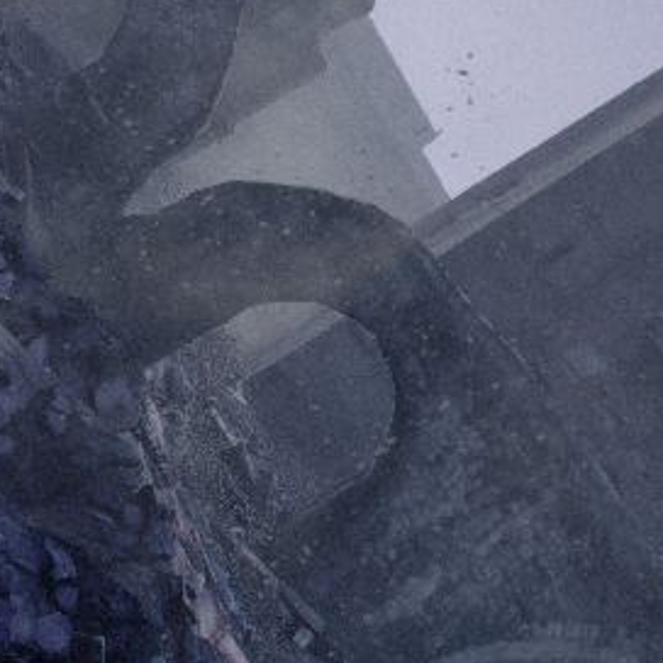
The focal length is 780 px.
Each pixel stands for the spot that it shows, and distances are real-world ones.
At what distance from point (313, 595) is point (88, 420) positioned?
453 cm

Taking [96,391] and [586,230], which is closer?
[96,391]

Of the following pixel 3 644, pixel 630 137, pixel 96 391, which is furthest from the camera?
pixel 630 137

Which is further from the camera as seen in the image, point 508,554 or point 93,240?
point 508,554

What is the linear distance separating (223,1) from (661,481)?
11934mm

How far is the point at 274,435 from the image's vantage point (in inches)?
647

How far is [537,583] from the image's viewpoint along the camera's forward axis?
421 inches

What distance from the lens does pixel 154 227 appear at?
925cm

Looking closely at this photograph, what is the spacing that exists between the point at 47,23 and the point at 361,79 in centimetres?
2603

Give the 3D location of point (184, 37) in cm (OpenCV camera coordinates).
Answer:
(-187, -378, 975)

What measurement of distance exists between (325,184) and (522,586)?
27920 mm

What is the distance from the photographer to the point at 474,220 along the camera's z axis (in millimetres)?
16511

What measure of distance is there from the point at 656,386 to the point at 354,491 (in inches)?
281

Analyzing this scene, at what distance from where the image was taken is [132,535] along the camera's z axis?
6703mm

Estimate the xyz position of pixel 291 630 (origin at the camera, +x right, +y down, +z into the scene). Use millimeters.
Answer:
(-396, 3333, 9781)

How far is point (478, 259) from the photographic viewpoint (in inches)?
628

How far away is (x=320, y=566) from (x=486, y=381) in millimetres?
3047

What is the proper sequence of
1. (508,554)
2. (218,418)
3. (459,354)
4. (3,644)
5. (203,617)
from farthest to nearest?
(218,418) > (508,554) > (459,354) > (203,617) > (3,644)

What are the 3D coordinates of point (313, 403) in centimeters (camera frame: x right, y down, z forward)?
(-29, 134, 1637)

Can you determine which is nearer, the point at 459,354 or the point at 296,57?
the point at 459,354

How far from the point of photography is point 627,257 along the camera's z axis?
16.4 meters

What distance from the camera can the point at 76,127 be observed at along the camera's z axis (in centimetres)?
991

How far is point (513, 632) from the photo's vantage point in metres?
10.8
